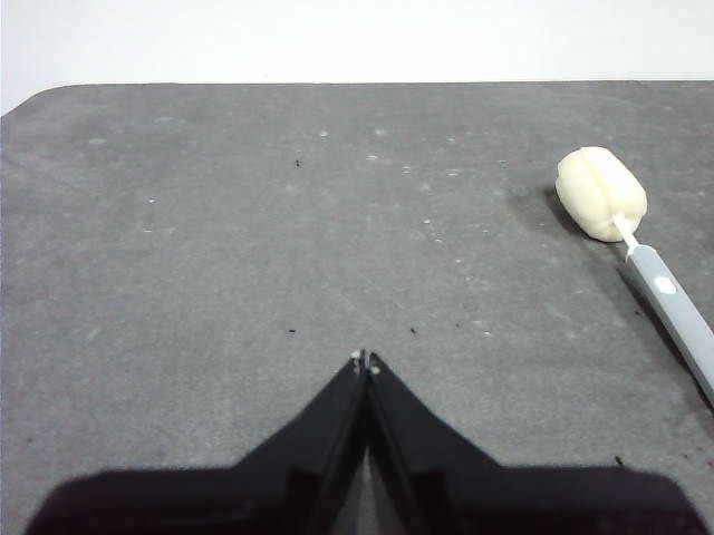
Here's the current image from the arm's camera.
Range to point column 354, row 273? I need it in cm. 35.0 cm.
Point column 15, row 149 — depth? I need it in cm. 50.7 cm.
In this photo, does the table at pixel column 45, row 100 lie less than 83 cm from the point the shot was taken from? Yep.
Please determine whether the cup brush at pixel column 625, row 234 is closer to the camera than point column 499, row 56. Yep.
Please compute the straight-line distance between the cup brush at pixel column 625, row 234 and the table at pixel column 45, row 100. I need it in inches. 26.1 in.
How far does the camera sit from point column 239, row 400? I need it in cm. 25.8 cm.
